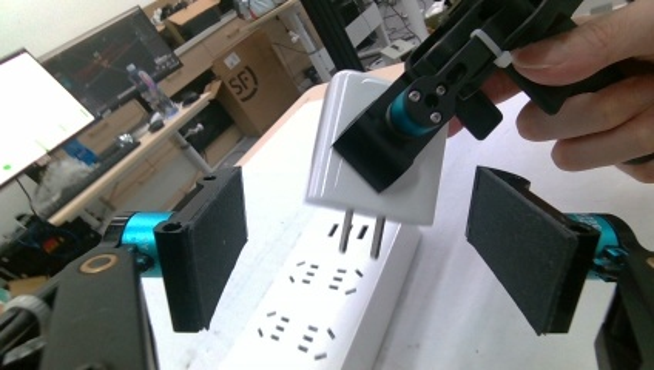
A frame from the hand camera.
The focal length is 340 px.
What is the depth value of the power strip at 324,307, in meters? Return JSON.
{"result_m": 0.210}
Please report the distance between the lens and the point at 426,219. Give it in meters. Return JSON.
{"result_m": 0.117}
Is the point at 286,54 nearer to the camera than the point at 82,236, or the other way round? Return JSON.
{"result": "point at 82,236"}
